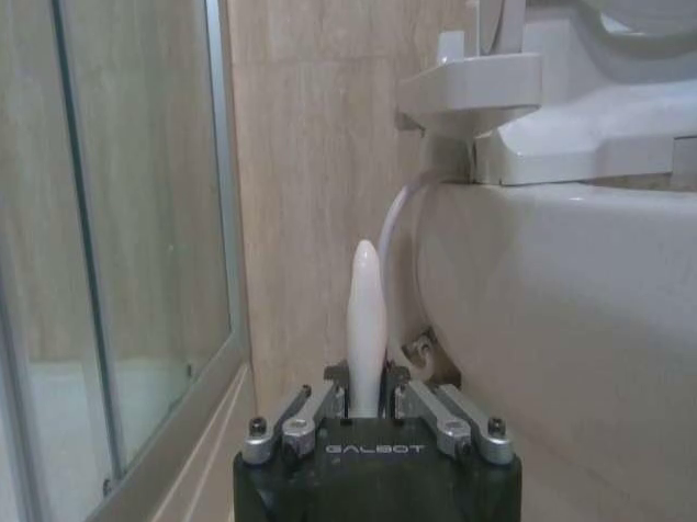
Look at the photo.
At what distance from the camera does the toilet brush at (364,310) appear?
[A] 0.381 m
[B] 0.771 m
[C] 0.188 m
[C] 0.188 m
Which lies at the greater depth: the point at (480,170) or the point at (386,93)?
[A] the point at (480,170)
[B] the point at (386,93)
[B] the point at (386,93)
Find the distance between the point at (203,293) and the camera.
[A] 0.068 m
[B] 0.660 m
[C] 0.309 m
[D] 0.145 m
[B] 0.660 m
